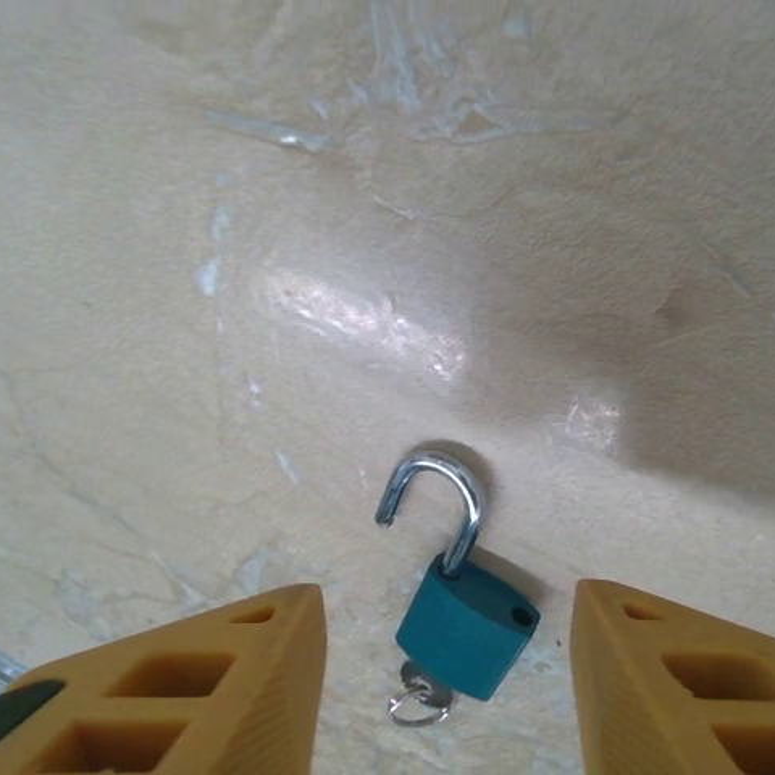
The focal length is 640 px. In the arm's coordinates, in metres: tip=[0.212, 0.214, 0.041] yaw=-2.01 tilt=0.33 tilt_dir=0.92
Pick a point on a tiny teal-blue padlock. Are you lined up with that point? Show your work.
Tiny teal-blue padlock: pixel (465, 620)
Going straight down, the gripper lands at: (507, 492)
Offset right in the image ≈ -0.005 m
Offset up in the image ≈ -0.024 m
Image right, in the arm's axes = (cos(yaw), sin(yaw)) = (cos(-2.01), sin(-2.01)) = (-0.425, -0.905)
Image up, in the arm's axes = (-sin(yaw), cos(yaw)) = (0.905, -0.425)
Move = offset right · image right + offset up · image up = -0.005 · (-0.425, -0.905) + (-0.024) · (0.905, -0.425) = (-0.020, 0.015) m
Target = tip + move = (0.212, 0.214) + (-0.020, 0.015) = (0.192, 0.229) m
Distance to move = √((-0.020)² + 0.015²) = 0.025 m
Lined up (within 0.02 m)? 0.025 ≥ 0.02, so no
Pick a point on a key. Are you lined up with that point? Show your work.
Key: pixel (418, 690)
Going straight down, the gripper lands at: (507, 492)
Offset right in the image ≈ -0.021 m
Offset up in the image ≈ -0.062 m
Image right, in the arm's axes = (cos(yaw), sin(yaw)) = (cos(-2.01), sin(-2.01)) = (-0.425, -0.905)
Image up, in the arm's axes = (-sin(yaw), cos(yaw)) = (0.905, -0.425)
Move = offset right · image right + offset up · image up = -0.021 · (-0.425, -0.905) + (-0.062) · (0.905, -0.425) = (-0.047, 0.045) m
Target = tip + move = (0.212, 0.214) + (-0.047, 0.045) = (0.165, 0.259) m
Distance to move = √((-0.047)² + 0.045²) = 0.065 m
Lined up (within 0.02 m)? 0.065 ≥ 0.02, so no
